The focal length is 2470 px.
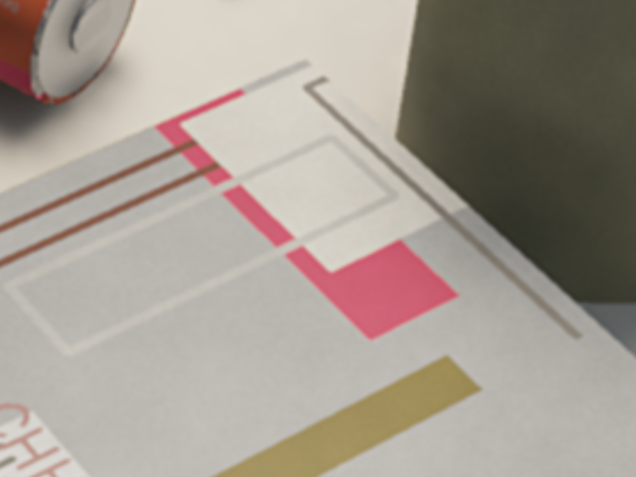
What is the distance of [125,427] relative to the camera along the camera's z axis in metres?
0.361

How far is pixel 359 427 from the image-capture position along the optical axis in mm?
366

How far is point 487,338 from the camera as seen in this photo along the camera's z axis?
0.382 metres

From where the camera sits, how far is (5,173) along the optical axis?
1.451 ft

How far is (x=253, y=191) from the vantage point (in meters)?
0.400
